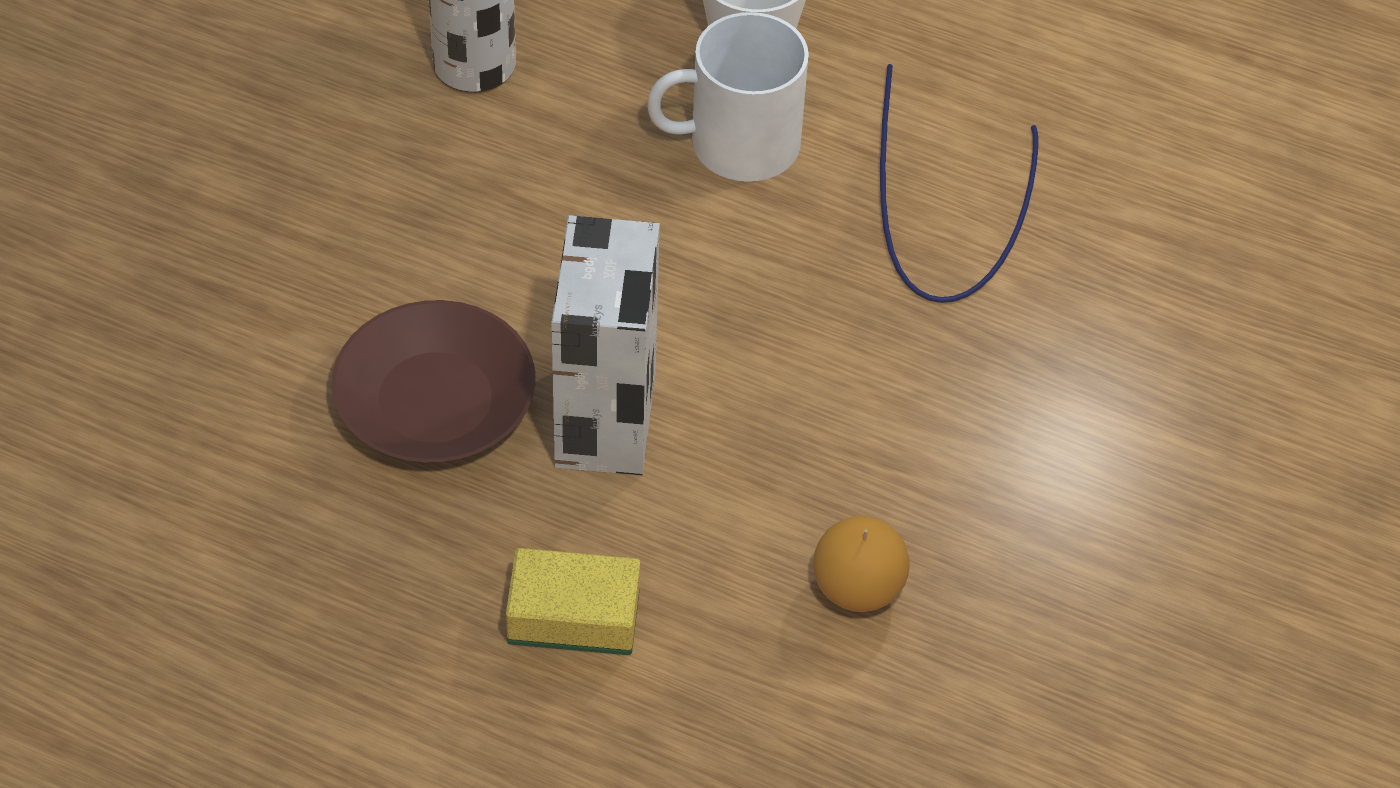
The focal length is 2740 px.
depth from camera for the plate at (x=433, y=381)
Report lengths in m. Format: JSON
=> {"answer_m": 2.0}
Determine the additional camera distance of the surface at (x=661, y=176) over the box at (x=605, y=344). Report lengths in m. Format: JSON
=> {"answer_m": 0.3}
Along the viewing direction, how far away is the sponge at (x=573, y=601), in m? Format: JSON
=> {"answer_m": 1.8}
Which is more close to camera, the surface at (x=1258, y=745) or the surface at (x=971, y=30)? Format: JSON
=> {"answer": "surface at (x=1258, y=745)"}
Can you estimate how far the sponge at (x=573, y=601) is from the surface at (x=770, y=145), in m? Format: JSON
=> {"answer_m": 0.4}
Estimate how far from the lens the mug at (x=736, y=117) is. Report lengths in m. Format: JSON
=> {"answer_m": 2.1}
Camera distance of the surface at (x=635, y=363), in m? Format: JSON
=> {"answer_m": 1.8}
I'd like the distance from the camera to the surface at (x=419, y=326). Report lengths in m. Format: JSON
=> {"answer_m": 2.0}
